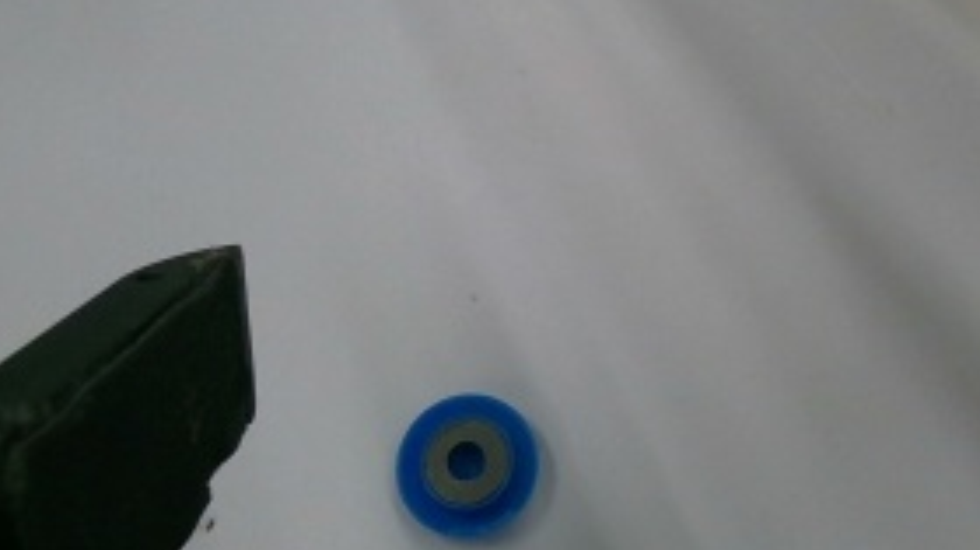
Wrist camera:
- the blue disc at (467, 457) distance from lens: 16.4 centimetres
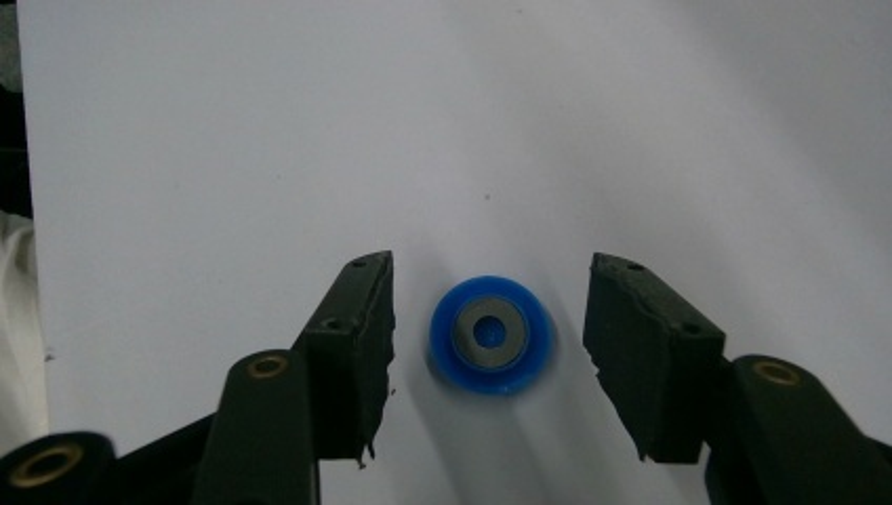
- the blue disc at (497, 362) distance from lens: 11.3 centimetres
